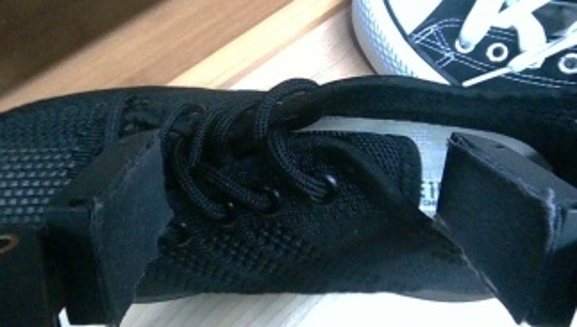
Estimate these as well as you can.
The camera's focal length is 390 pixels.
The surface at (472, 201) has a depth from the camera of 3.5 inches.
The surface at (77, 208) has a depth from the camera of 2.5 inches.
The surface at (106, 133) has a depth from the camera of 5.3 inches.
